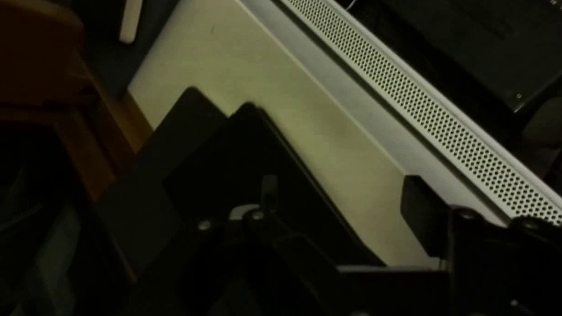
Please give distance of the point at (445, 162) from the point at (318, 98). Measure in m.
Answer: 0.202 m.
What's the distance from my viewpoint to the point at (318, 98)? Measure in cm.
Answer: 22.7 cm.
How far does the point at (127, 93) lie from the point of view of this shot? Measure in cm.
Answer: 33.6 cm.
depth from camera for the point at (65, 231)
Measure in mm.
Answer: 390 mm.
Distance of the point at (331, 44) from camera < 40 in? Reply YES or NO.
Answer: YES.
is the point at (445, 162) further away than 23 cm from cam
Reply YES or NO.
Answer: YES.
